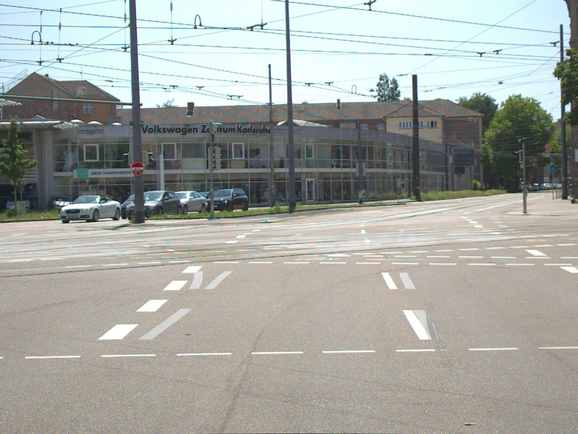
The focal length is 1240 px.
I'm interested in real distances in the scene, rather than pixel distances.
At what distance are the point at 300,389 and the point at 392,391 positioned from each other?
74 centimetres

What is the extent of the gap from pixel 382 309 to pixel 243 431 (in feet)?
26.9

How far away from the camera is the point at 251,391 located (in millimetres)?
9592

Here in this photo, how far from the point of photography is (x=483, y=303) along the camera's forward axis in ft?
54.6

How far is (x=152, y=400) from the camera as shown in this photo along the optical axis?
9.26 meters

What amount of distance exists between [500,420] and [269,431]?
160 cm

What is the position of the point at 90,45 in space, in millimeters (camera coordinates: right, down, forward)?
(-5300, -4562, 33062)

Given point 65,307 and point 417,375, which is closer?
point 417,375

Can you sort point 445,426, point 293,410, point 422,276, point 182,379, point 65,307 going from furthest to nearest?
point 422,276, point 65,307, point 182,379, point 293,410, point 445,426

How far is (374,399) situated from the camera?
30.0 ft

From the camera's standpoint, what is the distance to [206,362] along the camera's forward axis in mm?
11246

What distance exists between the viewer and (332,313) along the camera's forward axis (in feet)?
51.1

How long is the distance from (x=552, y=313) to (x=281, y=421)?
26.6 ft

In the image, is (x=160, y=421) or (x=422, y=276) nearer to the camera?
(x=160, y=421)

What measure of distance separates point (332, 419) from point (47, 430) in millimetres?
1889

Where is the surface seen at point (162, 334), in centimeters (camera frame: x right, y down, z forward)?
(-140, 129, 1361)

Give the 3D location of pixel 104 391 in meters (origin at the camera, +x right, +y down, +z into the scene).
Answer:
(-1.42, 1.33, 9.51)

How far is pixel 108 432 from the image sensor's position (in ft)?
25.9

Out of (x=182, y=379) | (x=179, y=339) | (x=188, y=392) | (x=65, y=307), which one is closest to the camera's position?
(x=188, y=392)

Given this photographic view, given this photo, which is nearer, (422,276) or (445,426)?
(445,426)

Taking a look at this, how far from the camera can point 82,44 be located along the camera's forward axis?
33051 millimetres

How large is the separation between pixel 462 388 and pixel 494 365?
4.60 feet

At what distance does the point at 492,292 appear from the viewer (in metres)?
18.1
